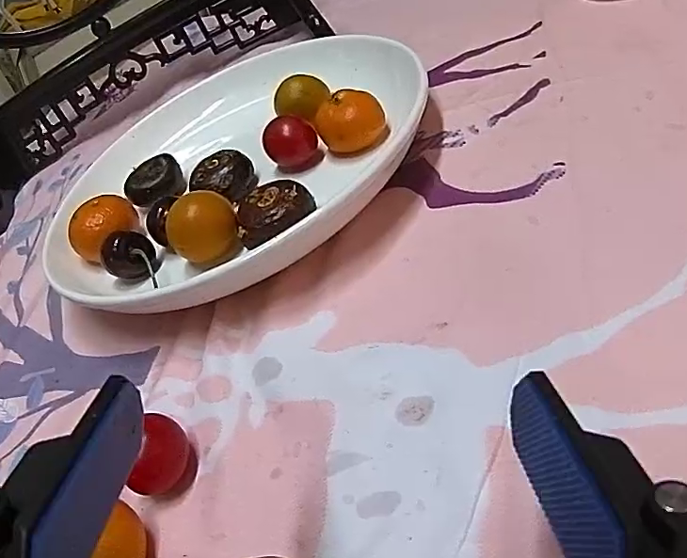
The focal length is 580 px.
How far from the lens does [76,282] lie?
0.998 feet

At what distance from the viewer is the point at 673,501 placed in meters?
0.074

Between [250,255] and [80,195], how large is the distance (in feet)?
0.696

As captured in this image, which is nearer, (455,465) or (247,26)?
(455,465)

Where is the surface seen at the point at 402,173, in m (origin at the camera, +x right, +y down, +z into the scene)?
(0.031, -0.055, 0.297)

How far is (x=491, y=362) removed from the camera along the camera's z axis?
19.7 cm

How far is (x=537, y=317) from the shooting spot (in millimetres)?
201

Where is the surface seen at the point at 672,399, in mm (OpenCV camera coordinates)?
(102, 39, 156)

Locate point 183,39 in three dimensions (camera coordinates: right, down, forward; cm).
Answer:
(-15.7, -23.2, 51.8)

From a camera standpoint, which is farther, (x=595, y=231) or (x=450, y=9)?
(x=450, y=9)

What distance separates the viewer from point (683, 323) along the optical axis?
171mm

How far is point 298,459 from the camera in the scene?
7.91 inches

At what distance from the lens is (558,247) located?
0.717 ft

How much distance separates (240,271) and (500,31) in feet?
0.849

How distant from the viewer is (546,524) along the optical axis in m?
0.149

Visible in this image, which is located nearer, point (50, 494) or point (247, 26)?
point (50, 494)

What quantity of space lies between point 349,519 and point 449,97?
0.246m

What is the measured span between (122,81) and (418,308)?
0.448 metres

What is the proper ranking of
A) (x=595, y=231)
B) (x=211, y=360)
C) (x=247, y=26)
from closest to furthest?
(x=595, y=231) < (x=211, y=360) < (x=247, y=26)

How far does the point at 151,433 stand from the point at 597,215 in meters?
0.195

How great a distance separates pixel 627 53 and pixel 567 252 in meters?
0.158

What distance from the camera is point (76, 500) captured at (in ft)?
0.275

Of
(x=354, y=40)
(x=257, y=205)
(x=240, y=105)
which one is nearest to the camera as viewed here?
(x=257, y=205)
